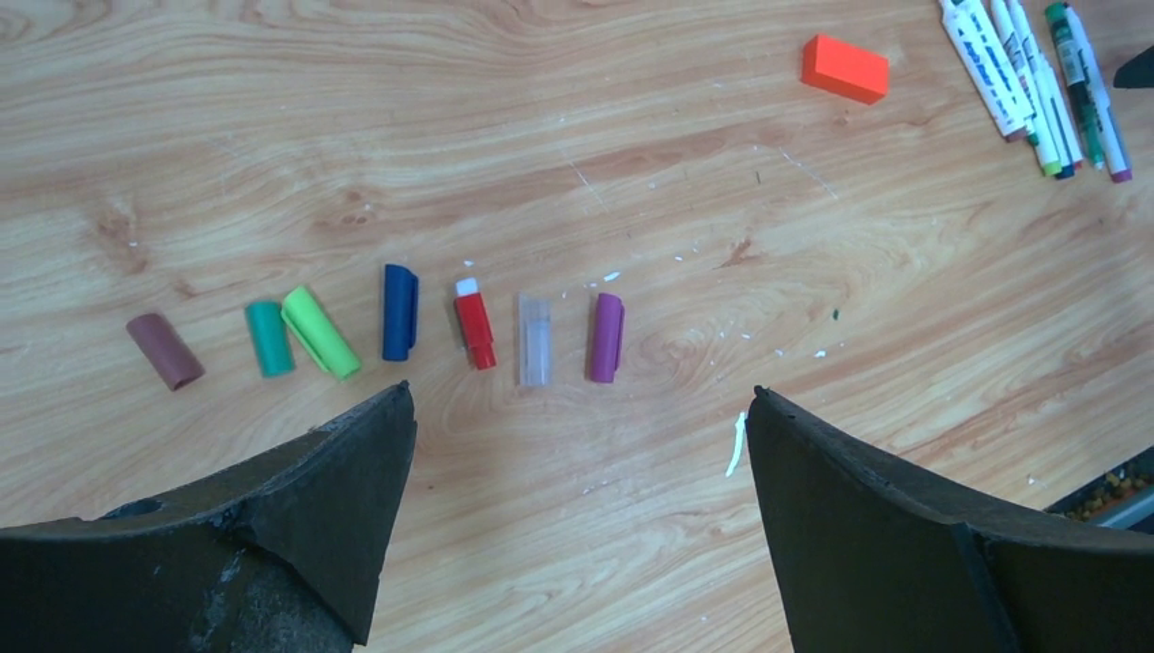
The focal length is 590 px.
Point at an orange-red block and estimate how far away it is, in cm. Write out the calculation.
Position in the image: (843, 68)
Edge pixels: (803, 55), (887, 83)
Span in the image = √((887 − 803)² + (83 − 55)²) = 89 px
Real span ≈ 5.4 cm
Depth = focal length × real span ÷ span in the image = 590 × 5.4 ÷ 89 = 35.8 cm
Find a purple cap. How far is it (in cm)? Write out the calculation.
Position in the image: (611, 309)
Edge pixels: (602, 382), (612, 296)
Span in the image = √((612 − 602)² + (382 − 296)²) = 87 px
Real span ≈ 4.1 cm
Depth = focal length × real span ÷ span in the image = 590 × 4.1 ÷ 87 = 27.8 cm
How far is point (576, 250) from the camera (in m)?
0.290
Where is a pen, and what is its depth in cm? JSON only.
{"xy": [1108, 128], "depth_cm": 40.0}
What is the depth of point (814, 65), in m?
0.333
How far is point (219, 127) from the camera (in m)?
0.252
